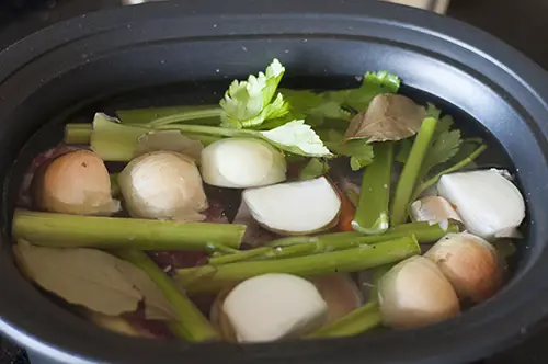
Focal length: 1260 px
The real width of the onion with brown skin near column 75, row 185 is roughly 0.048 m.
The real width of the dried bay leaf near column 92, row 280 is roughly 0.033 m.
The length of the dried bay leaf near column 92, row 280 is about 0.097 m.
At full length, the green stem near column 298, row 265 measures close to 0.145 m.
